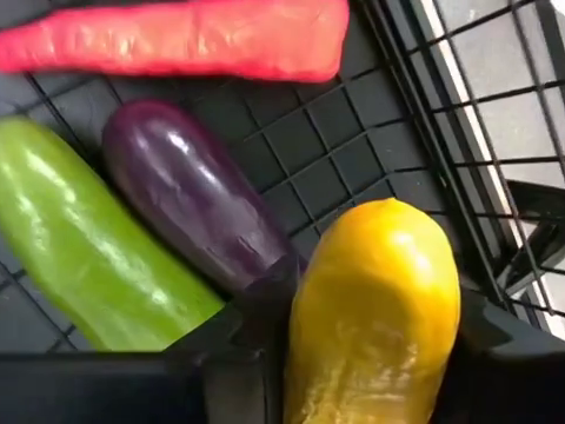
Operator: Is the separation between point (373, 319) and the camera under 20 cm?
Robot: Yes
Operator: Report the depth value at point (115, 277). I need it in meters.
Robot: 0.151
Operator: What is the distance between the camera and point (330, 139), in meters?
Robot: 0.210
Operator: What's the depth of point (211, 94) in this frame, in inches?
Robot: 7.6
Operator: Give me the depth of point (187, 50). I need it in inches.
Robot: 6.2
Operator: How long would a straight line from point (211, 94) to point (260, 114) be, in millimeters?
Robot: 26
